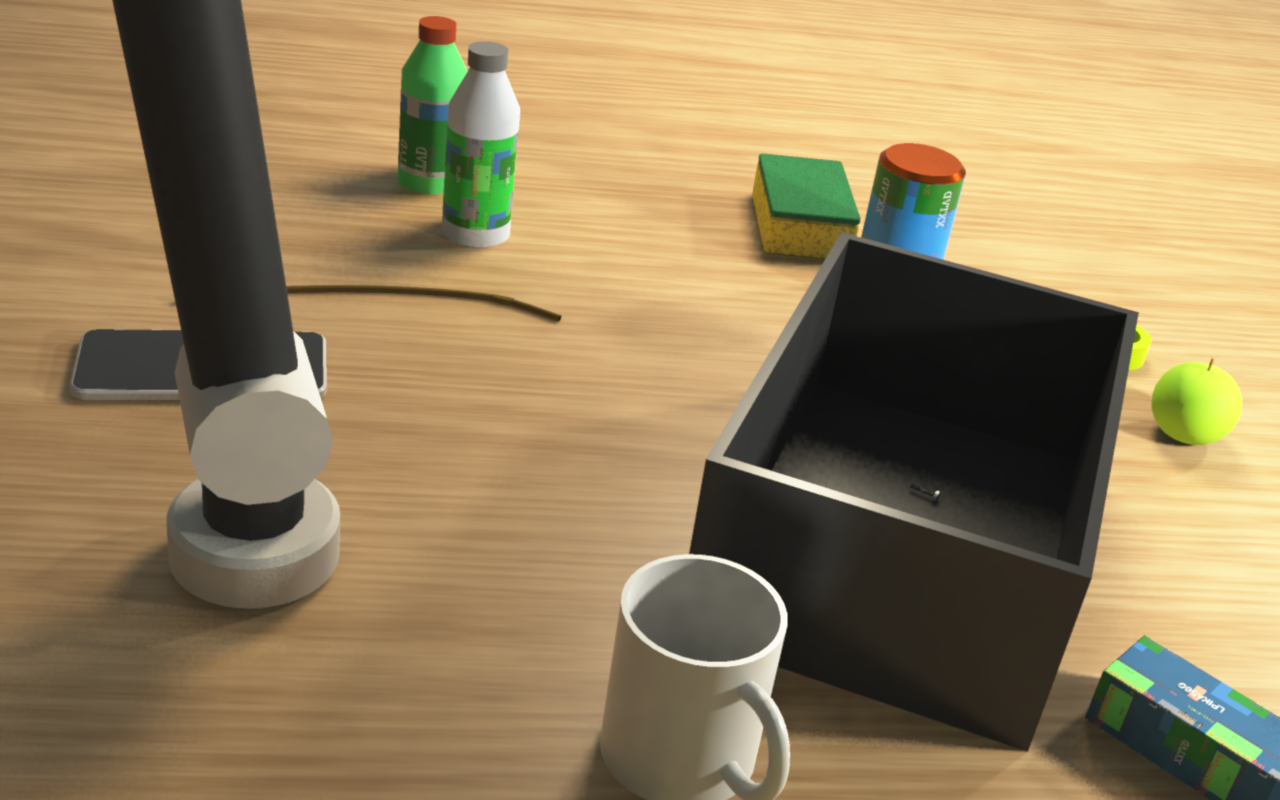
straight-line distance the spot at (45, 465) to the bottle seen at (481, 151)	16.2 inches
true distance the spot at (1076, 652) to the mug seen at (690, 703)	11.3 inches
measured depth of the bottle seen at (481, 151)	45.7 inches
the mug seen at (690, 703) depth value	28.0 inches
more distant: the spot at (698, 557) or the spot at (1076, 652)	The spot at (1076, 652)
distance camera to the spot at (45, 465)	35.9 inches
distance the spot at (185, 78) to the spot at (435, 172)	23.4 inches
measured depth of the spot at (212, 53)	26.4 inches
